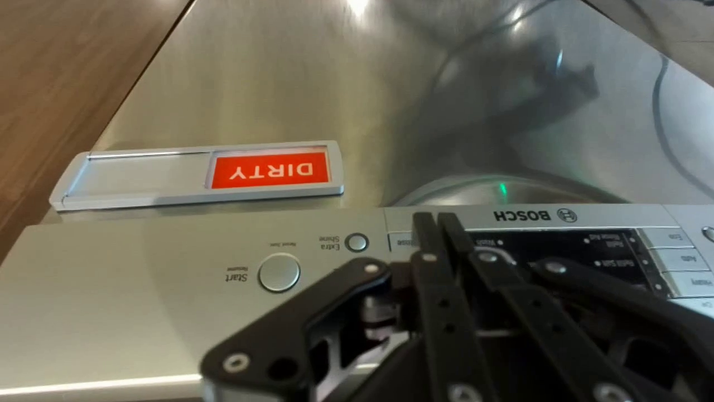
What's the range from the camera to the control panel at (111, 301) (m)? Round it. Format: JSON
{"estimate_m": 0.20}
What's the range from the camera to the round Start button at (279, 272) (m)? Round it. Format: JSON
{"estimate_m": 0.21}
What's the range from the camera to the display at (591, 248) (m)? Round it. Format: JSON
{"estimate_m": 0.23}
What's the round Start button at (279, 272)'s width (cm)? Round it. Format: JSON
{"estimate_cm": 2}
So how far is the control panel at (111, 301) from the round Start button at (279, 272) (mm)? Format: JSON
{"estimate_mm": 80}
